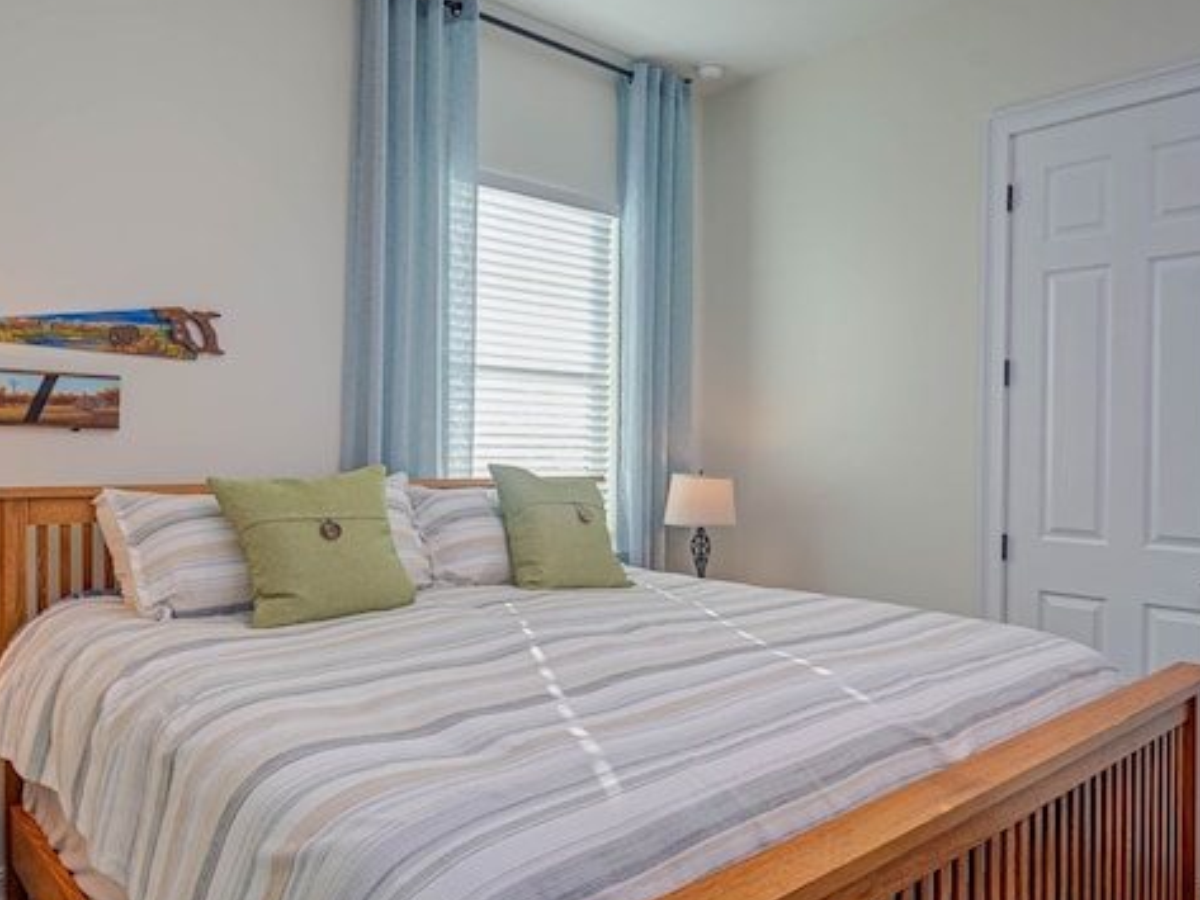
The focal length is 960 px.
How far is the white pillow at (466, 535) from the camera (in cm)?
286.1
